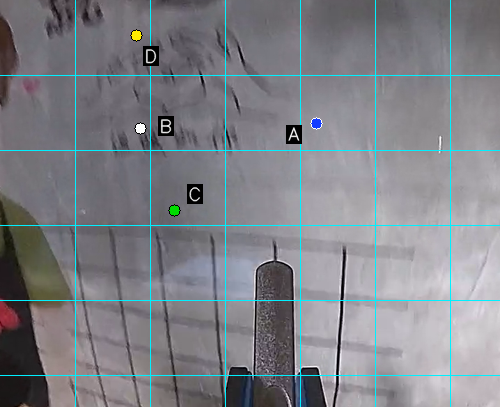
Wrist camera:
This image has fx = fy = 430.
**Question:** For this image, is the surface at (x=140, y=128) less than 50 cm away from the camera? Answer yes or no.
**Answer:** Yes

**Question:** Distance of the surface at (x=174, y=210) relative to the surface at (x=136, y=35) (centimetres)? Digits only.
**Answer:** 12.0

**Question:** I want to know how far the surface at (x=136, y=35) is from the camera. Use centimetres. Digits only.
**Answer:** 26.2

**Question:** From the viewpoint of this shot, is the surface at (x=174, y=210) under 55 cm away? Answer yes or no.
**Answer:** Yes

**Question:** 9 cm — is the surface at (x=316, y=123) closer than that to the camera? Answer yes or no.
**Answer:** No

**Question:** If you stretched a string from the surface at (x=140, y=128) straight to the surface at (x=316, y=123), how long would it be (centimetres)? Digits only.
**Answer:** 11.5

